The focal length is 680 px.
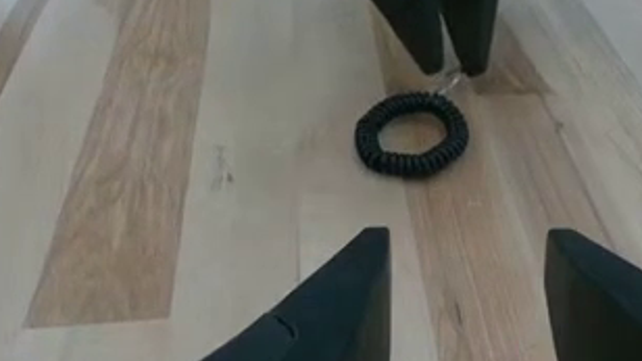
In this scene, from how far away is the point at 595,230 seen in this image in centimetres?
25.7

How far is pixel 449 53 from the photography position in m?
0.349

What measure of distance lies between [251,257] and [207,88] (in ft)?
0.350

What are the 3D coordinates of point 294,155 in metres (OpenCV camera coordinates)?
(-0.010, -0.011, 0.293)

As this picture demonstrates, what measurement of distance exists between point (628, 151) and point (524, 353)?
12.1 cm

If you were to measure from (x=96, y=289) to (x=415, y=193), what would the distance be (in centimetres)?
12.2

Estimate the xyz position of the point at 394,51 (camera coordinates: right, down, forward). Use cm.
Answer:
(3.9, -6.7, 35.0)

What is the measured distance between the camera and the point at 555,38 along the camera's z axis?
0.358m

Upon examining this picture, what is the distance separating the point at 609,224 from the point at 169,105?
0.198 metres

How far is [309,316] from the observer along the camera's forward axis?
0.076 meters

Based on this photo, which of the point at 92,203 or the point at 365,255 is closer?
the point at 365,255

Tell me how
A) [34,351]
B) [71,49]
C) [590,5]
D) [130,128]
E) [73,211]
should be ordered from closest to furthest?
1. [34,351]
2. [73,211]
3. [130,128]
4. [71,49]
5. [590,5]

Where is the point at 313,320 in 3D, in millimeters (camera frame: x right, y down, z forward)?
(-1, 15, 75)

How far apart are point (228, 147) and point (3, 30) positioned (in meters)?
0.155

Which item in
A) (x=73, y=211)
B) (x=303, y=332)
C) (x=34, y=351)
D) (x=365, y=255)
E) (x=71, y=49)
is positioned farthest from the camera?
(x=71, y=49)

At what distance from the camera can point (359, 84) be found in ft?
1.078

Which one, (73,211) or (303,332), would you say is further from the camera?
(73,211)

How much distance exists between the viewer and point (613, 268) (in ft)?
0.282

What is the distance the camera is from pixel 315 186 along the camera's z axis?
10.96 inches

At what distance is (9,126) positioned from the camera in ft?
1.015

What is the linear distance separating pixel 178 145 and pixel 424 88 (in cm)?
11.7

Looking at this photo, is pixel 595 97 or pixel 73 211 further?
pixel 595 97

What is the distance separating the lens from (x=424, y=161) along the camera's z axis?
0.278 meters
